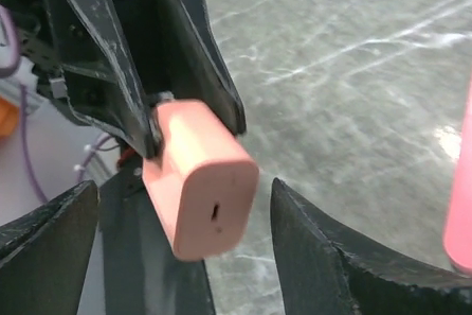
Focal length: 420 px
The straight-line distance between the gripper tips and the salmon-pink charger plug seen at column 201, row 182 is 2.2 centimeters.
